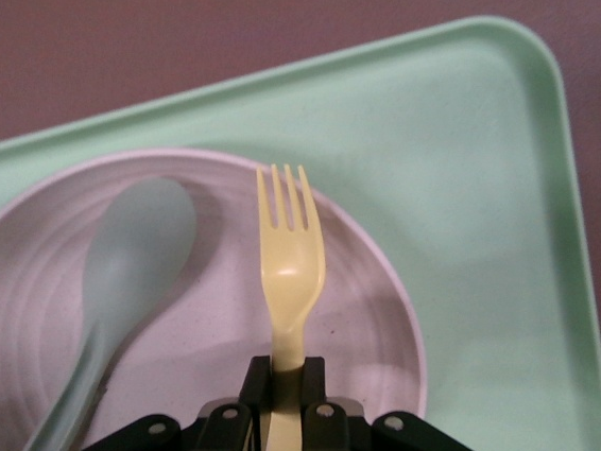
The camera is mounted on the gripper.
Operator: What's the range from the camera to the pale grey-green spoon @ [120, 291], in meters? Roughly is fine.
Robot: 0.16
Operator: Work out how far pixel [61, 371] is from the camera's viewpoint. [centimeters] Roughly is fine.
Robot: 19
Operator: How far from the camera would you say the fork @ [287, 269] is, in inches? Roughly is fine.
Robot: 6
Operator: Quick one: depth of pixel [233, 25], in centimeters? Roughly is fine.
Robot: 17
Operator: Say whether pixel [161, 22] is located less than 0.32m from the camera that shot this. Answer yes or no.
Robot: yes
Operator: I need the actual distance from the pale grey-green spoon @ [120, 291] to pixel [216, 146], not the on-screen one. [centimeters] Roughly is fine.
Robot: 7
